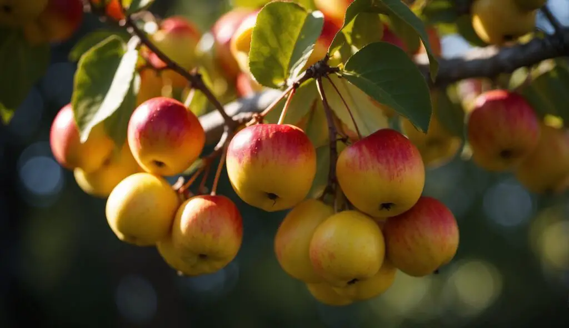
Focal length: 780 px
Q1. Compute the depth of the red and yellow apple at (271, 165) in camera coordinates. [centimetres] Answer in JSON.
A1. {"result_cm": 28.9}

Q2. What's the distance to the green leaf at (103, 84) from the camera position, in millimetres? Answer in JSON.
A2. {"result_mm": 340}

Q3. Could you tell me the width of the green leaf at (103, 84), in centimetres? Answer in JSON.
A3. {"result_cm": 2.8}

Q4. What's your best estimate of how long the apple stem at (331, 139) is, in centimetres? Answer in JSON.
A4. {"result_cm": 4.8}

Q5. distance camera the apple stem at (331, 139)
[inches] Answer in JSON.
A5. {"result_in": 12.4}

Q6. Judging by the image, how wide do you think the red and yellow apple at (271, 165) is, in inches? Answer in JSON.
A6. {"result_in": 1.3}

